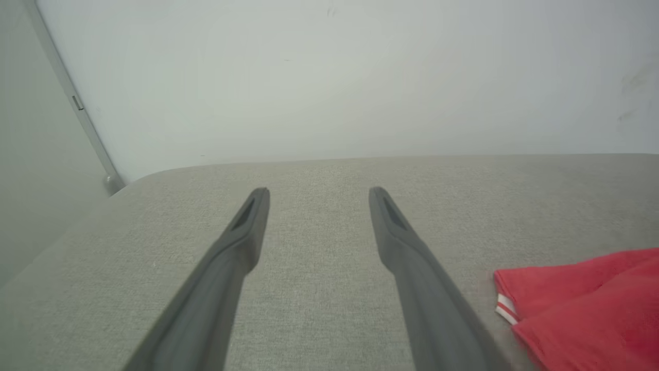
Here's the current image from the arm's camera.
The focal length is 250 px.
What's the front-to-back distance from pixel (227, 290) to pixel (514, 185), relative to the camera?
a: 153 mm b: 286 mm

b: 286 mm

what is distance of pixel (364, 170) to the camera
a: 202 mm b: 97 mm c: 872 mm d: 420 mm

d: 420 mm

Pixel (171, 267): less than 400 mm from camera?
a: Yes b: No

a: Yes

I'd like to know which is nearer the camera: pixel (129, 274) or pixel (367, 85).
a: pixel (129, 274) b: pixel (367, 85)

a: pixel (129, 274)

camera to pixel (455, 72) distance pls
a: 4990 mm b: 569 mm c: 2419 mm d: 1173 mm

b: 569 mm

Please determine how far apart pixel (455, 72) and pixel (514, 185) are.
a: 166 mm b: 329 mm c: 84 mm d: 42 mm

b: 329 mm

